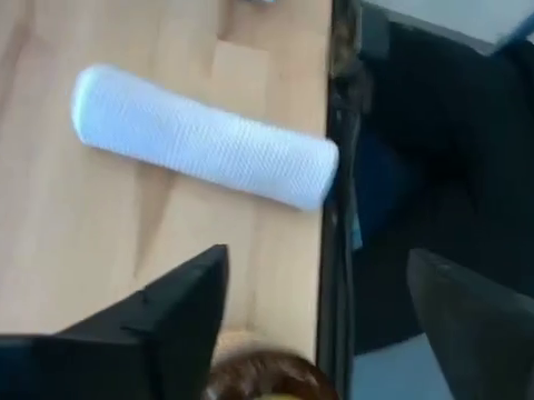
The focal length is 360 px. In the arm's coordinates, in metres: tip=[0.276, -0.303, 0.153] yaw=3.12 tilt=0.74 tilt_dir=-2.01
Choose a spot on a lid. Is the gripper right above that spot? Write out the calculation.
Lid: at (261, 377)
Where the gripper would land: (230, 296)
Gap right in the picture ≈ -0.003 m
Gap up in the picture ≈ -0.039 m
Picture right, in the arm's axes = (cos(yaw), sin(yaw)) = (cos(3.12), sin(3.12)) = (-1.000, 0.022)
Picture up, in the arm's axes = (-sin(yaw), cos(yaw)) = (-0.022, -1.000)
Move = gap right × picture right + gap up × picture up = -0.003 × (-1.000, 0.022) + (-0.039) × (-0.022, -1.000) = (0.004, 0.039) m
Target = tip + move = (0.276, -0.303) + (0.004, 0.039) = (0.280, -0.264) m
Distance to move = √(0.004² + 0.039²) = 0.039 m
Lined up (within 0.02 m)? 0.039 ≥ 0.02, so no
